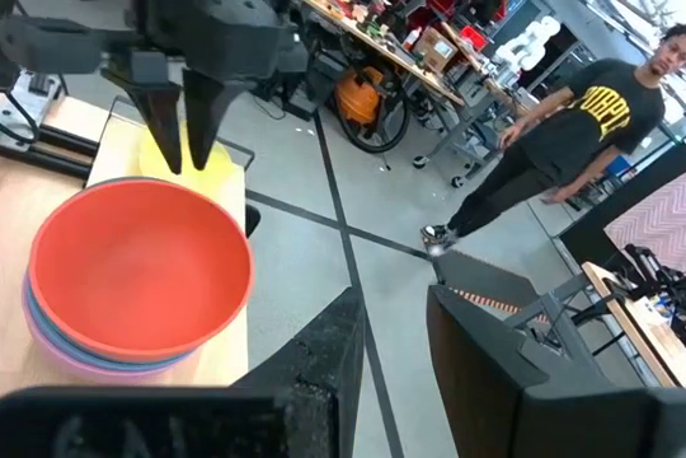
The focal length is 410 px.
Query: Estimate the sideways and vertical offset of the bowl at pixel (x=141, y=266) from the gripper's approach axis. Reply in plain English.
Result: Move 19.4 cm to the left and 9.6 cm down.
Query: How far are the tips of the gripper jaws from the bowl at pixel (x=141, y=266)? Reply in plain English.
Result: I estimate 31.1 cm.
